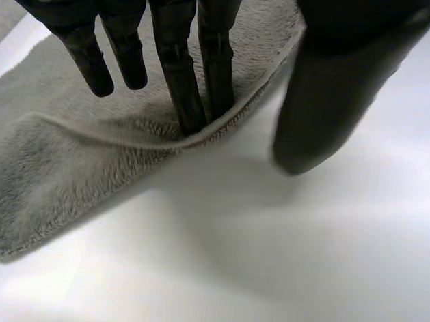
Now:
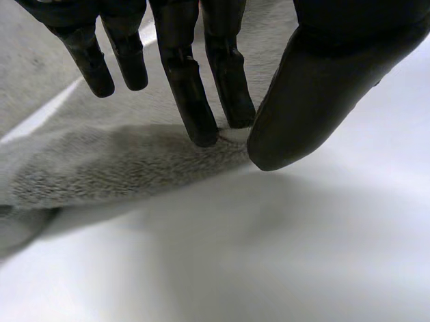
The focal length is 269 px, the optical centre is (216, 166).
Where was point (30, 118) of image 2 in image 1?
out of view
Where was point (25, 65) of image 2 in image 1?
out of view
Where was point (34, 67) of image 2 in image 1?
out of view
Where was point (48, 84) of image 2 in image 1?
out of view
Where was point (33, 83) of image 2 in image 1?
out of view
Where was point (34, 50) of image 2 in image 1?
out of view
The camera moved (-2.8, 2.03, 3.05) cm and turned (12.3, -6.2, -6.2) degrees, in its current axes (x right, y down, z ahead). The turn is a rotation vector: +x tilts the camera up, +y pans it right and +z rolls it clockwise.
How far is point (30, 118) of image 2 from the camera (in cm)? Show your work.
Same point in image 1: out of view, so can't triangulate
Depth by eye ≈ 55.4 cm
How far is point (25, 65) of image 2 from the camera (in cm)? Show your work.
Same point in image 1: out of view, so can't triangulate
Depth by eye ≈ 56.1 cm
